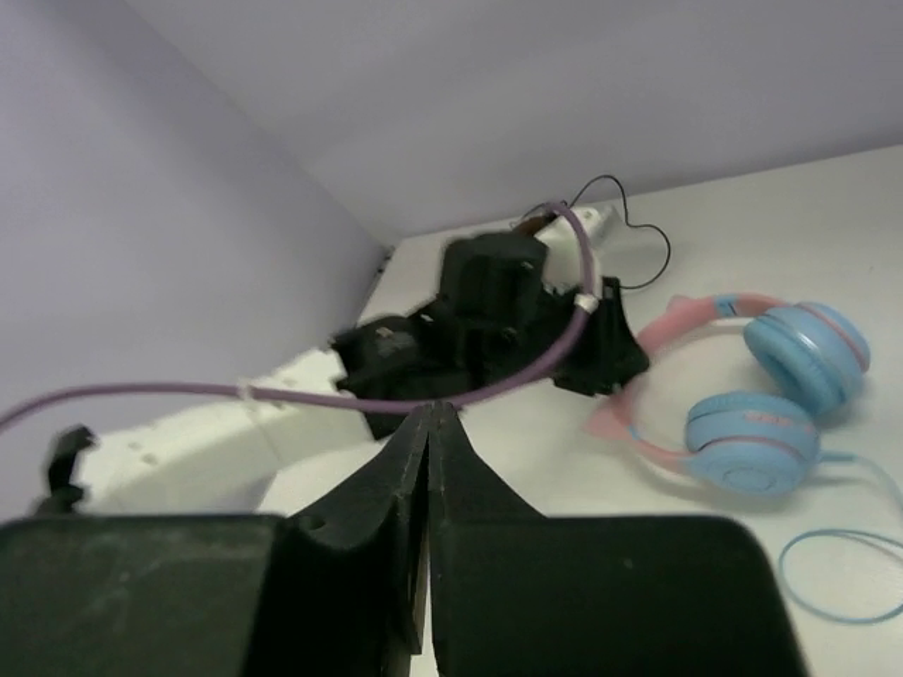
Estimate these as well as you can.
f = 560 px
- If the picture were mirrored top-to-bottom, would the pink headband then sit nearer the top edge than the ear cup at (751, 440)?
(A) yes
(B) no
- (B) no
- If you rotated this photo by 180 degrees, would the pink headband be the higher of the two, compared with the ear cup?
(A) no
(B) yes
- (A) no
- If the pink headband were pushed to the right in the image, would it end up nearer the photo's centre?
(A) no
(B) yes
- (A) no
